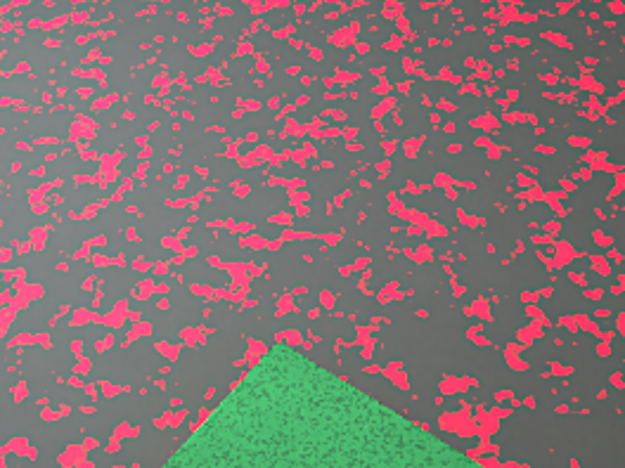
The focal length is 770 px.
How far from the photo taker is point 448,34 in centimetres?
42.2

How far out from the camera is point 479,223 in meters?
0.33

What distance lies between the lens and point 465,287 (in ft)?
1.01

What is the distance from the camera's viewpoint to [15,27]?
426 mm
